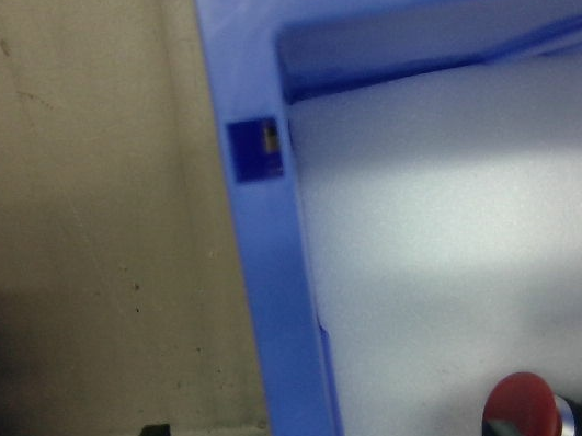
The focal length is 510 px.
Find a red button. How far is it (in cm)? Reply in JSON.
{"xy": [522, 408], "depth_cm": 19.6}
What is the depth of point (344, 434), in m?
0.226
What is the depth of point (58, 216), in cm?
22.0
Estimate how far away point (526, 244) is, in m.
0.207
